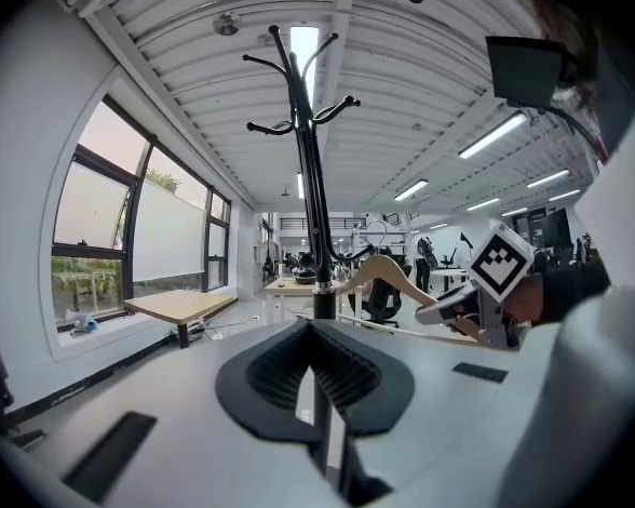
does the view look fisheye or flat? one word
Fisheye
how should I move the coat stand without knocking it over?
grip the central pole, keep it upright
What distance separates the spot at pixel (266,224) from the camera, in feet? Number only.
14.7
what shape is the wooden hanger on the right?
curved, like a shallow arch
dist the rack located at (312,186) to the spot at pixel (200,172), in feet? Number only.
10.0
